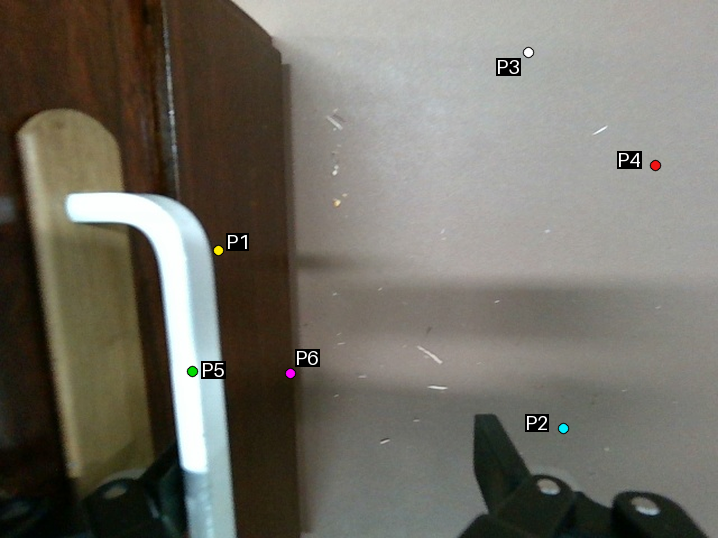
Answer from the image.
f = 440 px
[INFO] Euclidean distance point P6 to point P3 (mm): 221
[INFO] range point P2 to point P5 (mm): 220
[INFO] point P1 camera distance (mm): 177
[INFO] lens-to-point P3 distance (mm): 218
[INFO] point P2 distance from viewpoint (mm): 248
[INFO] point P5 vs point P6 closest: point P5
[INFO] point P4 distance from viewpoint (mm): 215
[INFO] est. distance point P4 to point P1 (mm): 214
